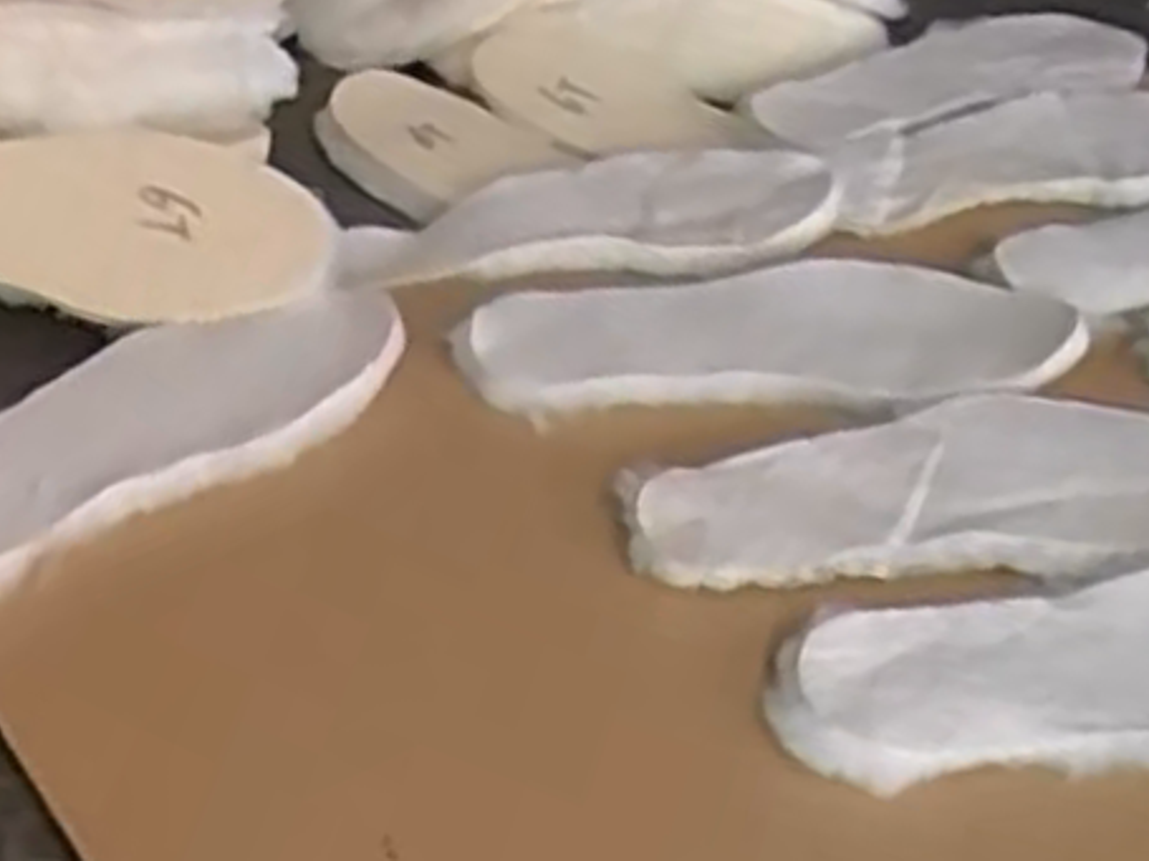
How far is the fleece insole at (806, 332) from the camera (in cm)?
77.9
